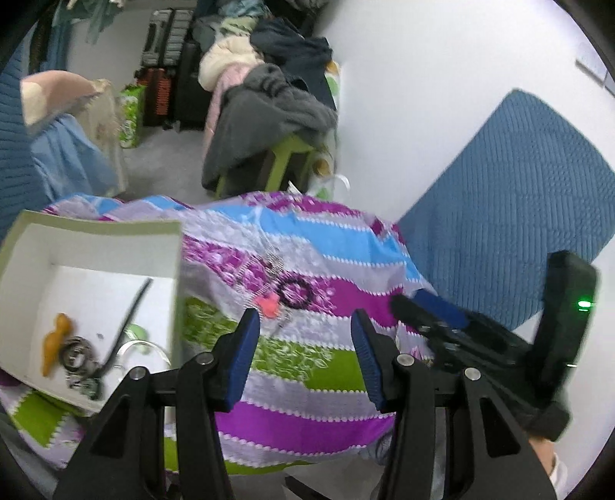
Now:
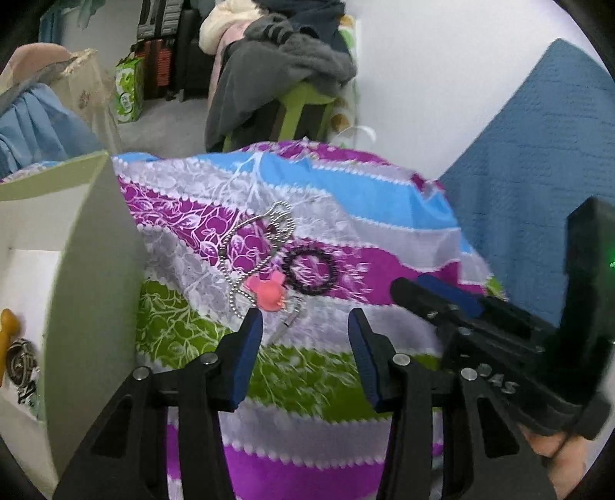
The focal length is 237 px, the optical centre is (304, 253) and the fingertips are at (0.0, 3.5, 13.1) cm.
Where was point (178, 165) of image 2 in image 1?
[202, 216]
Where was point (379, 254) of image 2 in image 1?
[343, 283]
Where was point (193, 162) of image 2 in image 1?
[212, 214]
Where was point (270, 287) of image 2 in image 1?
[269, 303]
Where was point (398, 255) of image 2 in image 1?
[357, 283]
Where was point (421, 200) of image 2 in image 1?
[378, 243]
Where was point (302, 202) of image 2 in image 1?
[289, 247]
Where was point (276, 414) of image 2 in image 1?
[275, 380]
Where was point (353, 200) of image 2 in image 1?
[326, 244]
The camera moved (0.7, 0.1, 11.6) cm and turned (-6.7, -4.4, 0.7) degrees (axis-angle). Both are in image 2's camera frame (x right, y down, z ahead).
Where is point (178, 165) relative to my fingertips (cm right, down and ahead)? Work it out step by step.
Same point in image 1: (202, 216)
Lens distortion: too large to triangulate
Depth by eye ~ 21.7 cm
Right of the camera ~ -13.6 cm
Down from the camera ~ -9.5 cm
Offset = (right, down, depth) - fingertips = (-13.6, -9.5, 21.7) - (0.0, 3.5, 13.1) = (-13.6, -13.0, 8.6) cm
Is that point where the fingertips would close? no
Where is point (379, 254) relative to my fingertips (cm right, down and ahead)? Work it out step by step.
Same point in image 1: (343, 283)
Lens distortion: too large to triangulate
Depth by eye ~ 24.2 cm
Right of the camera ~ 7.9 cm
Down from the camera ~ 0.1 cm
Offset = (right, down, depth) - fingertips = (7.9, 0.1, 24.2) - (0.0, 3.5, 13.1) = (7.9, -3.4, 11.1) cm
Is that point where the fingertips would close? no
